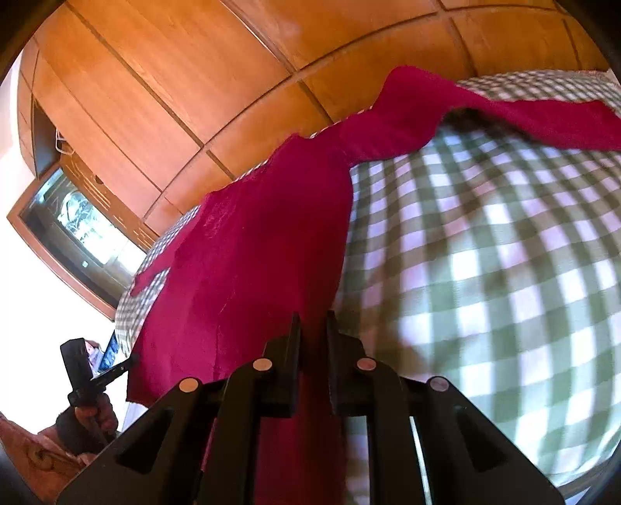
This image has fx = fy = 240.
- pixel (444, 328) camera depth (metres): 0.099
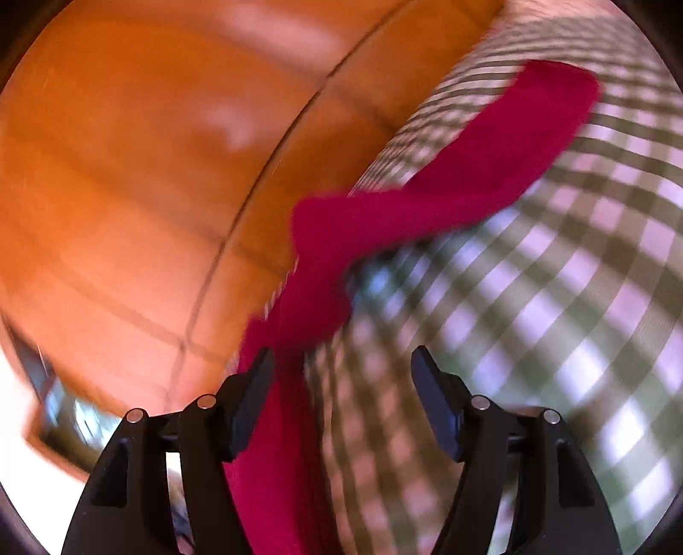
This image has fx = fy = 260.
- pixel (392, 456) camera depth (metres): 0.122
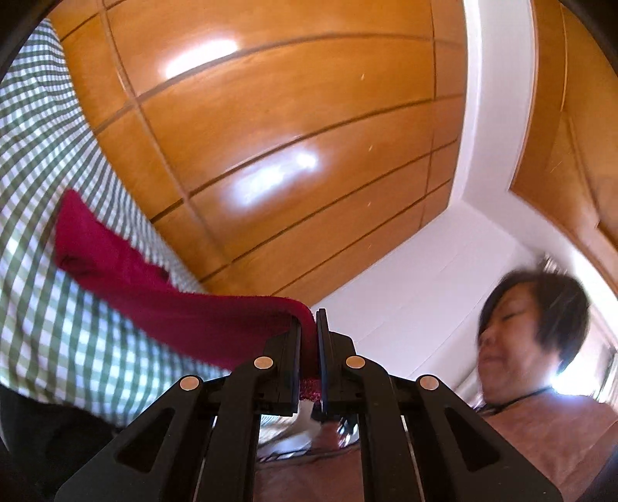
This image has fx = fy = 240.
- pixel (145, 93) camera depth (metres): 0.425
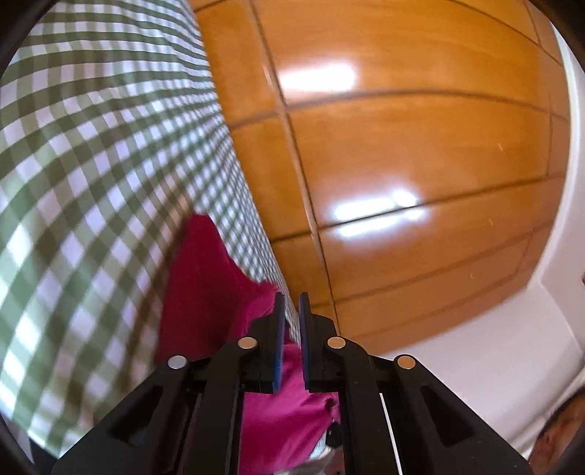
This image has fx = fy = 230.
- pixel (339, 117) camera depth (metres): 0.512
